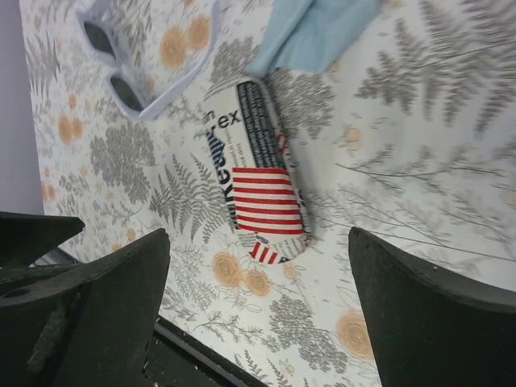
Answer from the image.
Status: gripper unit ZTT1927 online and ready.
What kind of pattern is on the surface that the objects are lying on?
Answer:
A floral and leaf pattern
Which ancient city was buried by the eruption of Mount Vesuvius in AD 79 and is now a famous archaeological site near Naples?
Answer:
The city was Pompeii.
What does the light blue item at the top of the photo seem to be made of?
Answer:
Fabric or cloth
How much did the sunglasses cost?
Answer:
Can't tell from the photo
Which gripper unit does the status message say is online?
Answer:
The status message says that unit ZTT1927 is online.
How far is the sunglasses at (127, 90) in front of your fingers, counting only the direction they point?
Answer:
23.3 cm
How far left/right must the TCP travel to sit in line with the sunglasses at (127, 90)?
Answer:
14.5 cm left
